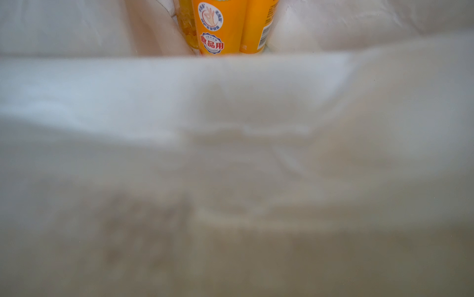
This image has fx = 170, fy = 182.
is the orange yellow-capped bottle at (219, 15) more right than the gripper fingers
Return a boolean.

false

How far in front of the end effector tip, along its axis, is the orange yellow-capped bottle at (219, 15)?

4.5 inches more.

